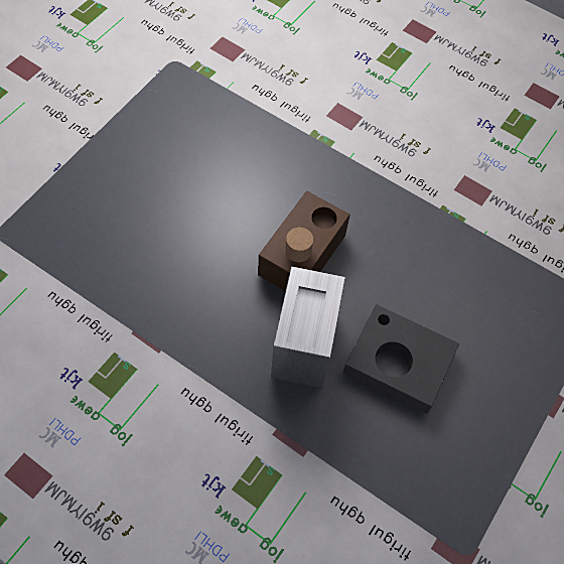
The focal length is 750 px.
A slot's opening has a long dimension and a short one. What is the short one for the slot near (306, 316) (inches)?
1

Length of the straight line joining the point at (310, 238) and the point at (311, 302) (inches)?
3

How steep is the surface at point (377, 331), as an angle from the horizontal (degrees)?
0

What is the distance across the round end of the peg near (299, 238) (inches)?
1

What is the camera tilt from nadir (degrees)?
27

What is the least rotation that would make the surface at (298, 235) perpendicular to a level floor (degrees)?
90

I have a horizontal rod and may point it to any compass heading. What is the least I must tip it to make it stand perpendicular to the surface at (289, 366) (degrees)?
0

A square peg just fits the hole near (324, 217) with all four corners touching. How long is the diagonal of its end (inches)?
1

